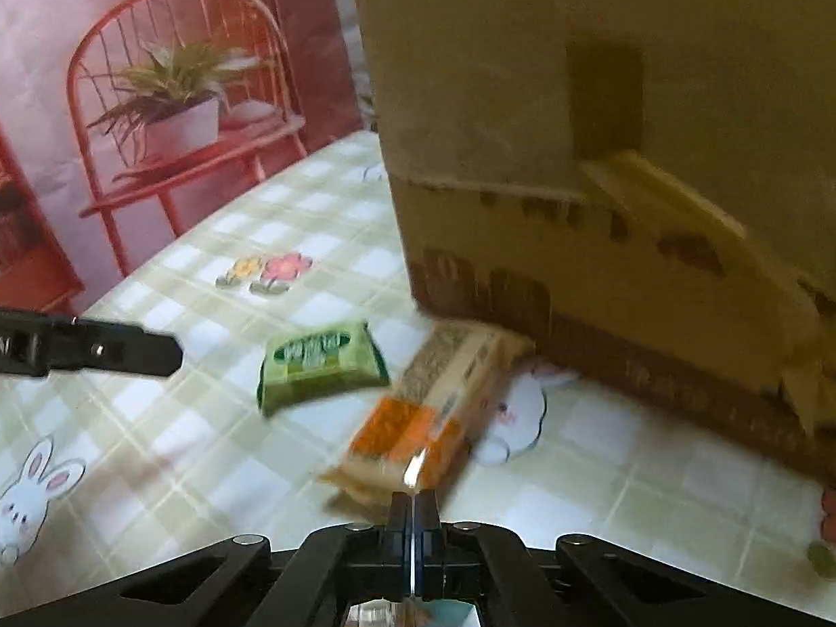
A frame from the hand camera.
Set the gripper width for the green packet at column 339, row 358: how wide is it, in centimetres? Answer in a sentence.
The green packet at column 339, row 358 measures 4 centimetres across.
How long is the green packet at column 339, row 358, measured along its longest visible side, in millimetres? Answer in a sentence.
In the real world, the longest dimension of the green packet at column 339, row 358 is about 71 millimetres.
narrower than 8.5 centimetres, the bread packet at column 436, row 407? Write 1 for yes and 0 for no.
1
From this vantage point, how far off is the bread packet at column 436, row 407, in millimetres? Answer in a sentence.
Along the camera's viewing axis, the bread packet at column 436, row 407 is 231 millimetres out.
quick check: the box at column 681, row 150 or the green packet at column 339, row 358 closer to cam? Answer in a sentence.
From the camera's viewpoint, the closer of the box at column 681, row 150 and the green packet at column 339, row 358 is the box.
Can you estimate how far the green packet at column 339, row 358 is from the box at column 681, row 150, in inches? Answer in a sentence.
The distance of the box at column 681, row 150 from the green packet at column 339, row 358 is about 8 inches.
